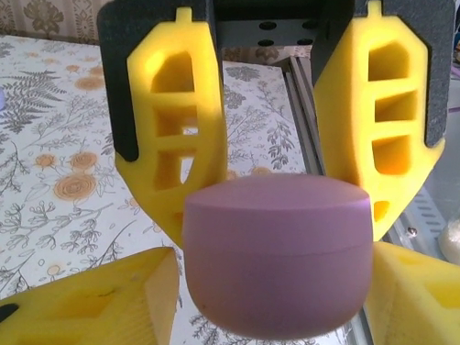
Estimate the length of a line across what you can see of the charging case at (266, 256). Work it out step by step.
Physical size ≈ 3.6 cm
Edge pixels: (184, 256), (372, 256)
Size in pixels = 372 - 184 = 188 px
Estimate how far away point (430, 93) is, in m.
0.090
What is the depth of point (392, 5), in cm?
8.6
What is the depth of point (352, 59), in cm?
8.8
